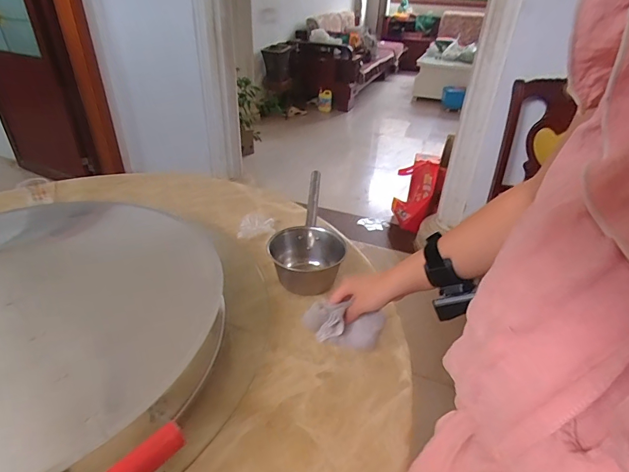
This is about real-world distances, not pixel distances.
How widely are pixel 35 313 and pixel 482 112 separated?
1738 millimetres

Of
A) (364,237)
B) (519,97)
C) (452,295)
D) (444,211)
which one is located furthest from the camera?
(364,237)

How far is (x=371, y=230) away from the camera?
237.6 centimetres

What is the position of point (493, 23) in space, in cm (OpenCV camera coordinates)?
(70.1, -83.2, 157.4)

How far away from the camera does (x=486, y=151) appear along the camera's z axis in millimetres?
1805

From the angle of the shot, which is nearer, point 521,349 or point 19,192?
point 521,349

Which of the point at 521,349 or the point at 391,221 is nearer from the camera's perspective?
the point at 521,349

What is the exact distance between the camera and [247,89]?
8.953ft

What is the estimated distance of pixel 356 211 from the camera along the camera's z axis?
99.38 inches

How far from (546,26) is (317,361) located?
1617 mm

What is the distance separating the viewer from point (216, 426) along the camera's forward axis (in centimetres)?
54.9

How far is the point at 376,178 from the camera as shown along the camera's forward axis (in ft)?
9.526

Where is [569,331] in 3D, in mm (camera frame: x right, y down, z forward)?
(113, 43, 178)

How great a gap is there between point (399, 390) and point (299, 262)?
0.350 m

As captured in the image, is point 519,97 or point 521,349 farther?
point 519,97

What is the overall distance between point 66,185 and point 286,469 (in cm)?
96.4

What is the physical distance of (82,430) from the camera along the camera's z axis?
16.64 inches

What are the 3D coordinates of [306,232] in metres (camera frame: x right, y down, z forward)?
(-0.019, -0.008, 0.864)

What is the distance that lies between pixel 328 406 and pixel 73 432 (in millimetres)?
332

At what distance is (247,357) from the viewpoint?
650 mm

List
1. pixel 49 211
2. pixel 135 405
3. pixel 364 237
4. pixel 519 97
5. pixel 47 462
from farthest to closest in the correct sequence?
pixel 364 237 > pixel 519 97 > pixel 49 211 > pixel 135 405 > pixel 47 462

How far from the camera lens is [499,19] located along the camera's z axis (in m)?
1.551

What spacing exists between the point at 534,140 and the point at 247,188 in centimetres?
121.4
